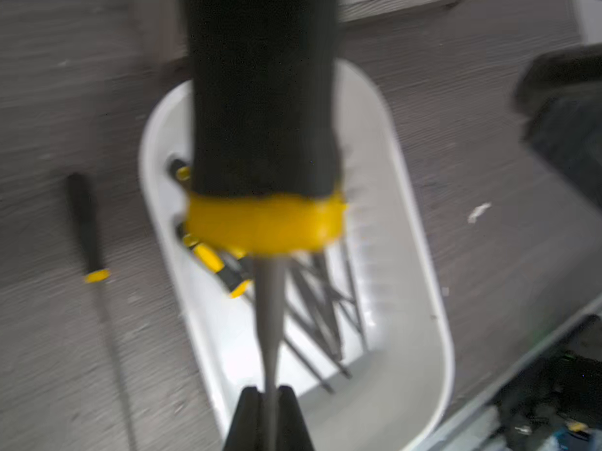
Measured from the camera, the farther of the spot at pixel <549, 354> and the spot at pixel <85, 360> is the spot at pixel <549, 354>.
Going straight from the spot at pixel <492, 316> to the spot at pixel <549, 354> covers 0.10 m.
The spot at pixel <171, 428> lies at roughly 0.21 m from the camera.
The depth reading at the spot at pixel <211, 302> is 0.22 m.
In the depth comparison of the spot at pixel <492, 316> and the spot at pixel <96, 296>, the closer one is the spot at pixel <96, 296>.
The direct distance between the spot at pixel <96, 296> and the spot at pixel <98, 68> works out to 0.14 m.
